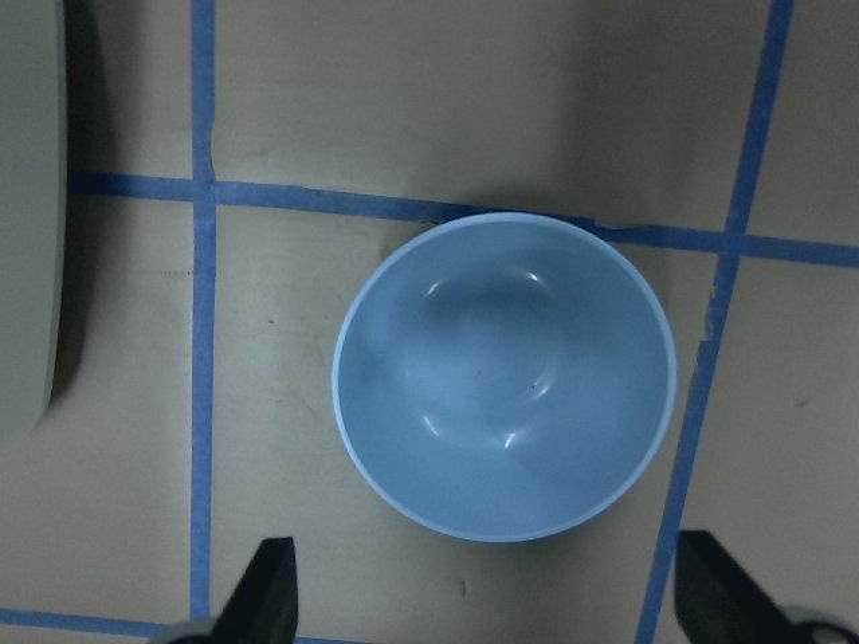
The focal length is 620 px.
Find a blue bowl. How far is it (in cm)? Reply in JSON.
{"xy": [505, 374], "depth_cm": 29.6}
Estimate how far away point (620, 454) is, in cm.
26.3
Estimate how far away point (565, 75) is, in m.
0.26
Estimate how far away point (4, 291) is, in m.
0.26
